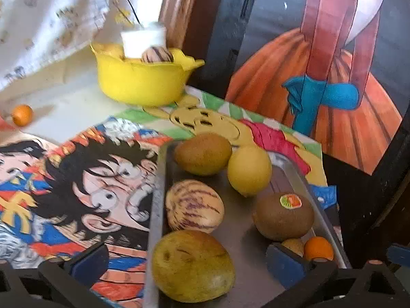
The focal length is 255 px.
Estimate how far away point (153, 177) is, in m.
0.30
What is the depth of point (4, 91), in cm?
30.0
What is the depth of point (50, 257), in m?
0.18
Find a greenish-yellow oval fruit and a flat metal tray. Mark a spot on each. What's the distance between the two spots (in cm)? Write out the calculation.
Greenish-yellow oval fruit: pixel (193, 267), depth ~ 15.2 cm
Flat metal tray: pixel (239, 240), depth ~ 25.0 cm
Offset in the image plane ~ 5.0 cm
Depth offset = 25.0 - 15.2 = 9.8 cm
Distance = sqrt(offset in the image plane**2 + depth offset**2) = sqrt(5.0**2 + 9.8**2) = 11.0 cm
